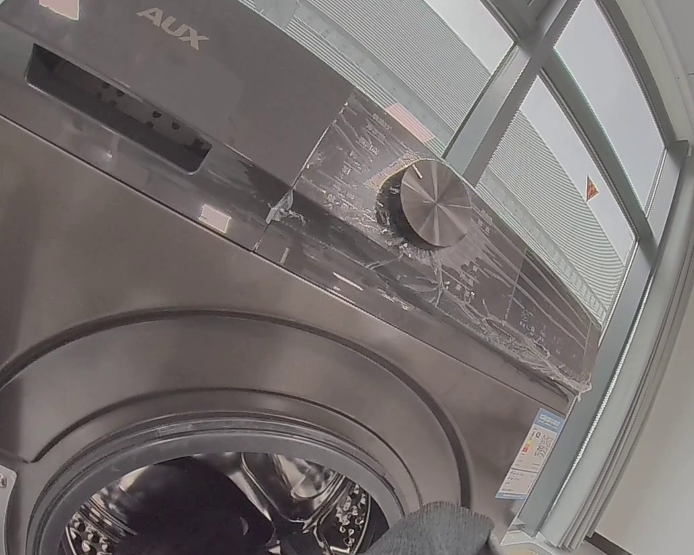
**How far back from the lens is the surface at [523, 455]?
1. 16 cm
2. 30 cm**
2

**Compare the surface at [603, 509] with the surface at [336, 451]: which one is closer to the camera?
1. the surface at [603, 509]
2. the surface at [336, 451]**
2

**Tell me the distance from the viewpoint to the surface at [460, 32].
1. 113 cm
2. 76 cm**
1

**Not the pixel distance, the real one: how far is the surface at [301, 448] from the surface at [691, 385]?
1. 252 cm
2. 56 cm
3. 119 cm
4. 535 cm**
1

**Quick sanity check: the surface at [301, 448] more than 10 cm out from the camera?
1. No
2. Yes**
2

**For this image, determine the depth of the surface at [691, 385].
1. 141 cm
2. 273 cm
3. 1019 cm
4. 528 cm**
1

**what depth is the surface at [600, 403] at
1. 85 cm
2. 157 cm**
2

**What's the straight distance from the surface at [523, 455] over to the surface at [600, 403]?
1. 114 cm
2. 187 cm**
2

